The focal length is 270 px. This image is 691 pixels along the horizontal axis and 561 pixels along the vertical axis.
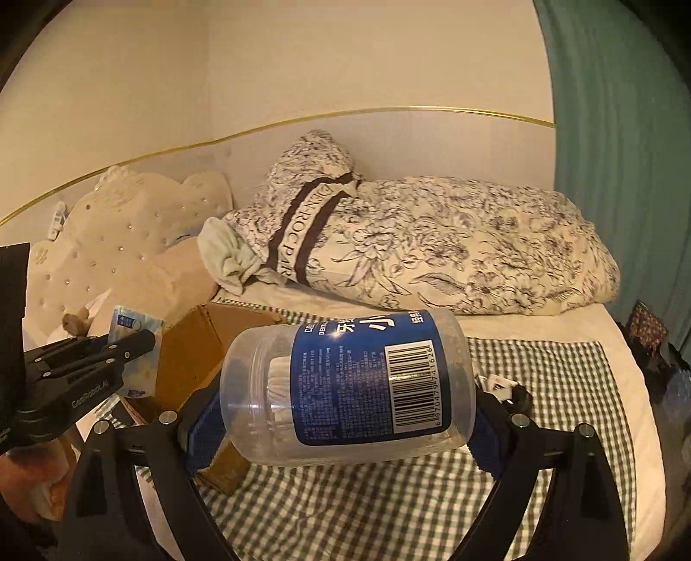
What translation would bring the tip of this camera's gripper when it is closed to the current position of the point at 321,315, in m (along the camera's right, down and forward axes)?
(-0.064, 0.032, 0.566)

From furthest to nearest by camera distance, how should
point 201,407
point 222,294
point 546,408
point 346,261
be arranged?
point 222,294 > point 346,261 > point 546,408 > point 201,407

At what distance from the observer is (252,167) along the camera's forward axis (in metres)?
1.527

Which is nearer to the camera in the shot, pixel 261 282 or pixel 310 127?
pixel 261 282

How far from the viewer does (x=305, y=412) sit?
78mm

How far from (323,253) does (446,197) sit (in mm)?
430

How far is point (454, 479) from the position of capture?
28.4cm

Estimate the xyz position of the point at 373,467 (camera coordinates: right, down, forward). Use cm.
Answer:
(4.1, 25.9, 32.6)

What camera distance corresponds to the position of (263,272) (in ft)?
2.727

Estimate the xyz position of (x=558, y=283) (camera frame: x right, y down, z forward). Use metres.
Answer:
(0.555, -0.017, 0.533)

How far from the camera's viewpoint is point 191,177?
1.386 m

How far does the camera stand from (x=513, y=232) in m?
0.660

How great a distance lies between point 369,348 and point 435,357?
0.075ft

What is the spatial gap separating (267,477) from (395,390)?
36.6 cm

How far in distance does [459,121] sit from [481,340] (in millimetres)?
1024

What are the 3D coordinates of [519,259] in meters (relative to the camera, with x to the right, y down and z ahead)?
(0.451, -0.079, 0.582)

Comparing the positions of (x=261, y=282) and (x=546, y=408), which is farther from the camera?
(x=261, y=282)

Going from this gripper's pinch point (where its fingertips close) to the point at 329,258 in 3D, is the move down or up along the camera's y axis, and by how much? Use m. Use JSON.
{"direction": "up", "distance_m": 0.114}

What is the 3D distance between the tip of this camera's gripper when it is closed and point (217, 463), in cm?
26.7

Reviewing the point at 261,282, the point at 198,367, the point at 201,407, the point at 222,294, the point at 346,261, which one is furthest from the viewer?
the point at 261,282

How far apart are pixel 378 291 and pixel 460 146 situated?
0.905 m

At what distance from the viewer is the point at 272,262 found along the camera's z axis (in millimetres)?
721

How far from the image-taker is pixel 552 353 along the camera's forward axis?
1.446 ft

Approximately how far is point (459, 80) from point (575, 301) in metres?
1.058

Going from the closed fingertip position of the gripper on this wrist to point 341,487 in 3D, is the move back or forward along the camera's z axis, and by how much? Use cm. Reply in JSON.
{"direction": "forward", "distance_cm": 17.0}

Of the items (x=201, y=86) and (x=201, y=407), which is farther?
(x=201, y=86)

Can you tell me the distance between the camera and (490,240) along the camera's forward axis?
640 mm
